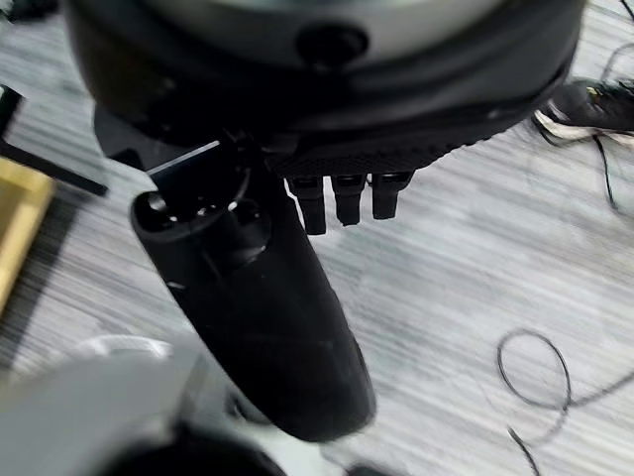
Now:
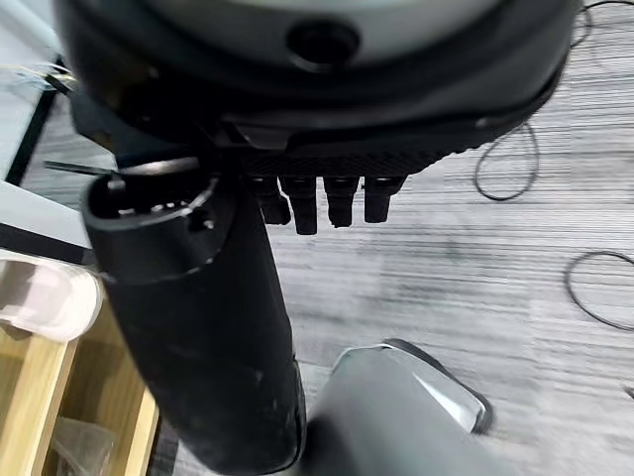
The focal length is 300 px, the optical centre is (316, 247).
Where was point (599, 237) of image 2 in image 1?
[432, 241]
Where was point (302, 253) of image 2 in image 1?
hidden
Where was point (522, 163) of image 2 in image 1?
hidden
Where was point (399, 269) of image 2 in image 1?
hidden
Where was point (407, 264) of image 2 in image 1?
hidden
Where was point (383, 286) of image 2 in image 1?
hidden
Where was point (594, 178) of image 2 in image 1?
[450, 194]
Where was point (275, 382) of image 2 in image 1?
on the gripper
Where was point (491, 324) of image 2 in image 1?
[332, 285]
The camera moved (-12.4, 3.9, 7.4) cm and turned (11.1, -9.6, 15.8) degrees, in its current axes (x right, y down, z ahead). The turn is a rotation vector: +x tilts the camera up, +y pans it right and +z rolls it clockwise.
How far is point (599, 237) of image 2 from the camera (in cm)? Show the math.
Match in image 1: (432, 241)
Lens distortion: small
With the camera's turn undone = (432, 241) rotated by (-11.1, 9.6, -15.8) degrees = (496, 259)
Shift in x = 496 - 599 = -103 px
Pixels from centre = 496 - 316 = 180 px
Depth = (focal length * move right - pixels from centre * move ahead) / shift = (300 * (-12.4) - 180 * 7.4) / (-103) = (-3720 - 1332) / (-103) = -5052 / (-103) = 49.0 cm
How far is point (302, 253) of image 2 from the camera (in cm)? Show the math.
Match in image 1: hidden, so can't triangulate
Estimated depth: about 64.1 cm
